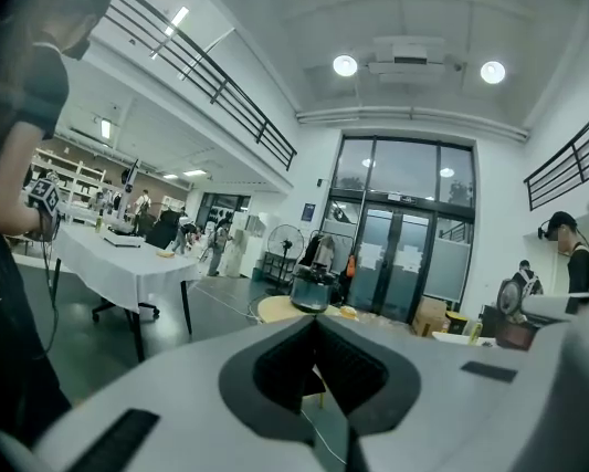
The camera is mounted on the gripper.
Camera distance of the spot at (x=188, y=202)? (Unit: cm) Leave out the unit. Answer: 640.0
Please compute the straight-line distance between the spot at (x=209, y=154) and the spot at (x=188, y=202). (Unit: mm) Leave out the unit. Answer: 3890
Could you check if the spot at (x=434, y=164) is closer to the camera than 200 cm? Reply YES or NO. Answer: NO
